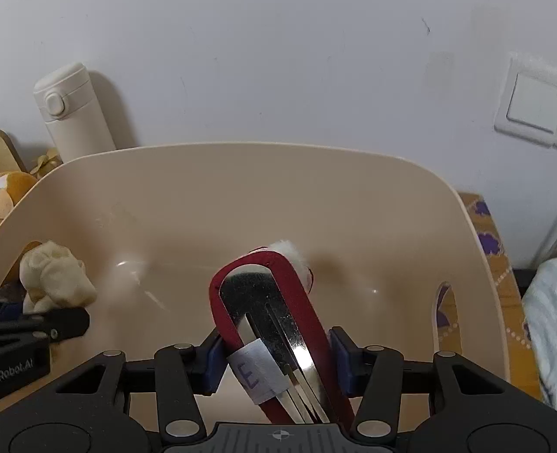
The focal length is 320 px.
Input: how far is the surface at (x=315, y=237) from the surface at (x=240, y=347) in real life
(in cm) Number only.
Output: 13.5
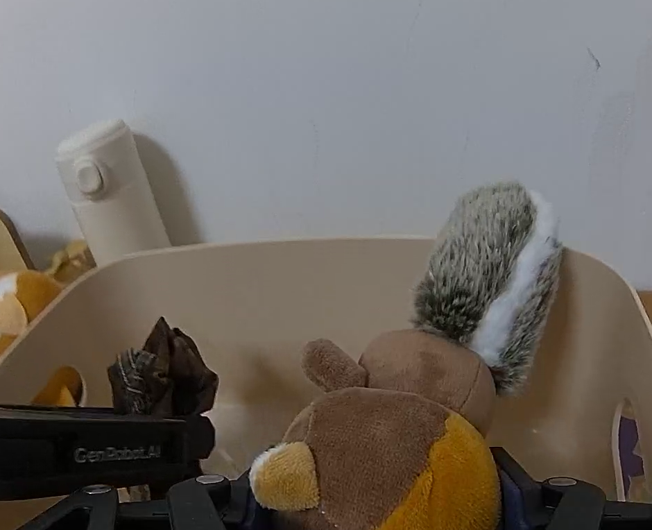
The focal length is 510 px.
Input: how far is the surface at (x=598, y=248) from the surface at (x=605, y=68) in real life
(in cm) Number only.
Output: 13.9
